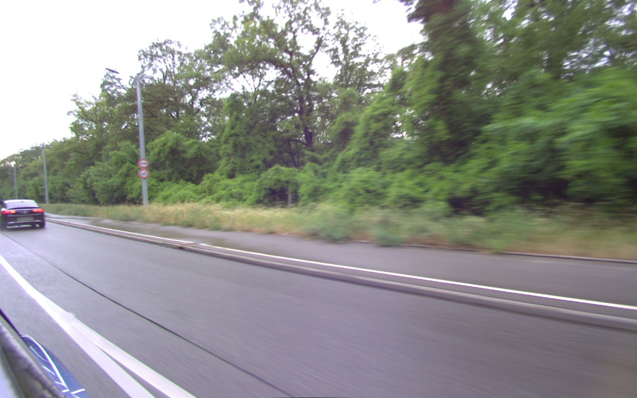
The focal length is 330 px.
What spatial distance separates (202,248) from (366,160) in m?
11.3

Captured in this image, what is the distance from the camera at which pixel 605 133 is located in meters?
6.57

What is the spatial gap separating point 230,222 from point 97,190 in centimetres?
2537

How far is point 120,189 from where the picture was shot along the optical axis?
29328 millimetres

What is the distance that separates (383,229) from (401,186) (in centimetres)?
361

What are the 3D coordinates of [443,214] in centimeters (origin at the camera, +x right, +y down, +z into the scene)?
(373, 47, 950)

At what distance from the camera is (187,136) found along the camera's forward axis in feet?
107

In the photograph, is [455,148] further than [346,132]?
No

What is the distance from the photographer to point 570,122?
289 inches

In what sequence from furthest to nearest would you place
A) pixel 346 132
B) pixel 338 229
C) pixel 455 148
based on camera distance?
1. pixel 346 132
2. pixel 455 148
3. pixel 338 229

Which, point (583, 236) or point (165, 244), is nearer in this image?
point (583, 236)

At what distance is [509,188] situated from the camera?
935 centimetres

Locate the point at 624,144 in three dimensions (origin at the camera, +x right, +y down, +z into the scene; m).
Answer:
(6.40, -1.07, 6.82)

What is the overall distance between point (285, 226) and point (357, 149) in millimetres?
8471

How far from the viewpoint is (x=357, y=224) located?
9789 millimetres

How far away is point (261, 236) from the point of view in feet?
36.8

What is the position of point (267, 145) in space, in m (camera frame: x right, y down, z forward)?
(-3.71, -4.15, 26.79)

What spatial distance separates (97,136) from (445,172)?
56386mm

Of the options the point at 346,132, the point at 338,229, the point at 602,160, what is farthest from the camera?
the point at 346,132

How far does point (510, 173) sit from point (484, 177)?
1069 mm

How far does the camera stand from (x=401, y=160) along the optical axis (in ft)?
45.2

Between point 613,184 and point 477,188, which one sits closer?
point 613,184

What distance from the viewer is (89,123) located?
5326 cm
